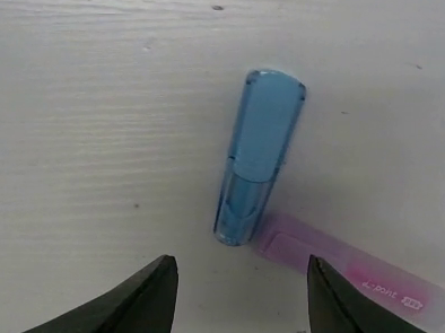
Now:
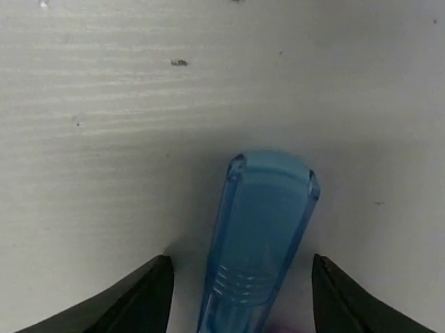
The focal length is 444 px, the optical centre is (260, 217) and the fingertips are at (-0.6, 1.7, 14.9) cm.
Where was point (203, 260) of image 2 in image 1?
[223, 157]
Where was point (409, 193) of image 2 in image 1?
[364, 106]
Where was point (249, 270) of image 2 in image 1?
[257, 155]
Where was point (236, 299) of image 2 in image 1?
[248, 178]
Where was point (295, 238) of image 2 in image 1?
[290, 127]
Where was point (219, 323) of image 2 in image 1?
[235, 199]
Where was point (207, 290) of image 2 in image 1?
[227, 173]
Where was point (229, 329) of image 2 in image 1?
[243, 203]
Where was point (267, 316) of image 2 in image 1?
[270, 193]
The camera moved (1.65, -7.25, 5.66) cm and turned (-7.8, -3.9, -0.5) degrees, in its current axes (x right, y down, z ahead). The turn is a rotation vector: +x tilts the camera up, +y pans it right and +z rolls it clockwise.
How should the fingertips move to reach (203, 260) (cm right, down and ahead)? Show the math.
Match in image 1: (223, 157)
Lens distortion: small
Corrected for the turn = (223, 157) rotated by (7.8, 3.9, 0.5) degrees = (254, 94)
Disparity in y = 94 - 260 = -166 px
Pixels from centre = 94 - 217 = -123 px
Depth = (focal length * move down - pixels from centre * move ahead) / disparity = (444 * (-7.25) - (-123) * 5.66) / (-166) = (-3219 - (-696.18)) / (-166) = -2522.82 / (-166) = 15.2 cm
Right of the camera = (x - centre x) * depth / focal length = (203 - 260) * 15.2 / 444 = -2.0 cm
Down from the camera = (y - centre y) * depth / focal length = (260 - 217) * 15.2 / 444 = 1.5 cm
Offset = (right, down, depth) - fingertips = (-2.0, 1.5, 15.2) - (-0.6, 1.7, 14.9) = (-1.4, -0.2, 0.3) cm
Between the fingers? yes
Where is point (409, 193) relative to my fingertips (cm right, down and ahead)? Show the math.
Match in image 1: (364, 106)
Lens distortion: small
Corrected for the turn = (364, 106) rotated by (7.8, 3.9, 0.5) degrees = (403, 37)
Disparity in y = 37 - 193 = -156 px
Pixels from centre = 37 - 217 = -180 px
Depth = (focal length * move down - pixels from centre * move ahead) / disparity = (444 * (-7.25) - (-180) * 5.66) / (-156) = (-3219 - (-1018.8)) / (-156) = -2200.2 / (-156) = 14.1 cm
Right of the camera = (x - centre x) * depth / focal length = (409 - 260) * 14.1 / 444 = 4.7 cm
Down from the camera = (y - centre y) * depth / focal length = (193 - 217) * 14.1 / 444 = -0.8 cm
Offset = (right, down, depth) - fingertips = (4.7, -0.8, 14.1) - (-0.6, 1.7, 14.9) = (5.3, -2.5, -0.8) cm
Between the fingers? no
